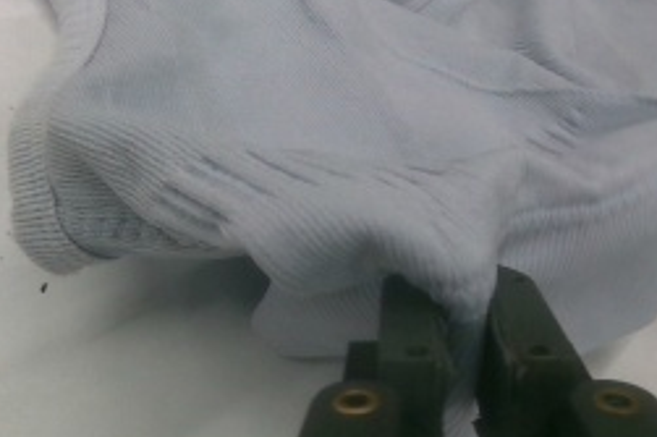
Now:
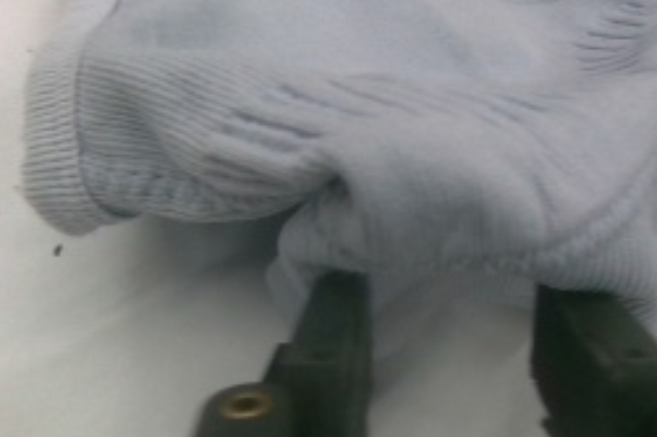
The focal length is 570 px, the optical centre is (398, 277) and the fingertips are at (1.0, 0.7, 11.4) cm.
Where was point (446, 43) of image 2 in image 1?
[389, 125]
